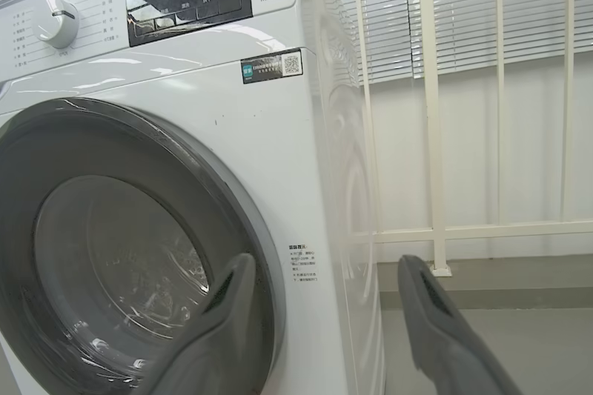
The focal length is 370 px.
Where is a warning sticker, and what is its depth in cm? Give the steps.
Position in the image: (270, 67)
Edges: (241, 71), (301, 61)
Size in pixels = sqrt((301 - 241)^2 + (71 - 61)^2) = 61 px
Physical size: about 6.3 cm
Distance from the camera = focal length * physical size / size in pixels = 370 * 6.3 / 61 = 38.2 cm
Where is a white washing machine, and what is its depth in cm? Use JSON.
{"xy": [141, 101], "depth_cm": 41.5}
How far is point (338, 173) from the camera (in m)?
0.466
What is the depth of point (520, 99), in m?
1.174
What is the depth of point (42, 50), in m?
0.434
